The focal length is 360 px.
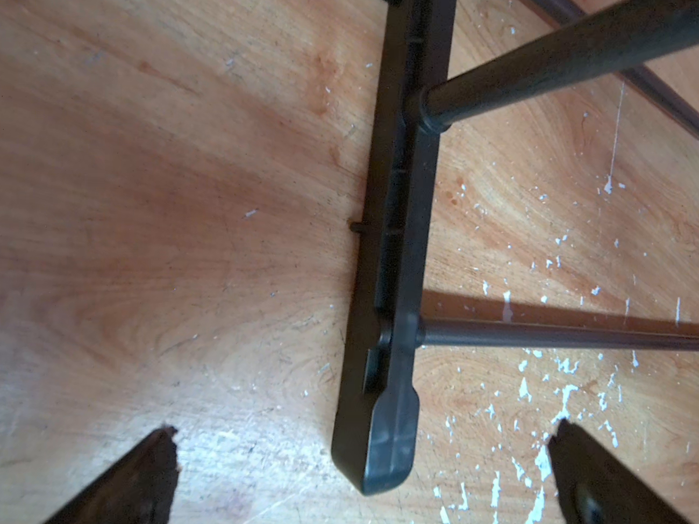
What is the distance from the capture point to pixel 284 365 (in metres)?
0.15

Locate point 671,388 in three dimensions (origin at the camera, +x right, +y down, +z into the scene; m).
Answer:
(0.307, 0.112, 0.349)

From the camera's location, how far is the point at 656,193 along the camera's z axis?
0.31 meters

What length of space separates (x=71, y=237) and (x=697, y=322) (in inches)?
20.43

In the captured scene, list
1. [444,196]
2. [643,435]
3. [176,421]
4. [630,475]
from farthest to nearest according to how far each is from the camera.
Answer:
[643,435]
[444,196]
[176,421]
[630,475]

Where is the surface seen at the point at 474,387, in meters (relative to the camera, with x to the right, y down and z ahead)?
(0.072, 0.067, 0.213)

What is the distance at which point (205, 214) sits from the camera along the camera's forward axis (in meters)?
0.14

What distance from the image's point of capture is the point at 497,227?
21.4 centimetres

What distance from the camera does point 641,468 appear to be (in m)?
0.33

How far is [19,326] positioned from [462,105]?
16.1 centimetres

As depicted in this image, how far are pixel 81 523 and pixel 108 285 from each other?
7.4cm

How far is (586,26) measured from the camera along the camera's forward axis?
0.09 meters

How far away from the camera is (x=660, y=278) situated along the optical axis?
0.33 m

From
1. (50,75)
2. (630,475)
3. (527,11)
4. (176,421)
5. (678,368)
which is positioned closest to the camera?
(630,475)

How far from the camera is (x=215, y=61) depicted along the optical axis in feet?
0.43

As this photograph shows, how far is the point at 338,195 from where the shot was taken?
161 mm

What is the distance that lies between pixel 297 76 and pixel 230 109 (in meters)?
0.03

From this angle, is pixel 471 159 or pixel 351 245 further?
pixel 471 159

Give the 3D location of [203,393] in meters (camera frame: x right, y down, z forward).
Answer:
(-0.055, 0.046, 0.140)

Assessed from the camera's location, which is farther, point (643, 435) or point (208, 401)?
point (643, 435)

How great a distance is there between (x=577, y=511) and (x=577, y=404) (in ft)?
0.73

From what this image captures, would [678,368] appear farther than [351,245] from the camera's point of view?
Yes

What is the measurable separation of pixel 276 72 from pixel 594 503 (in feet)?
0.52
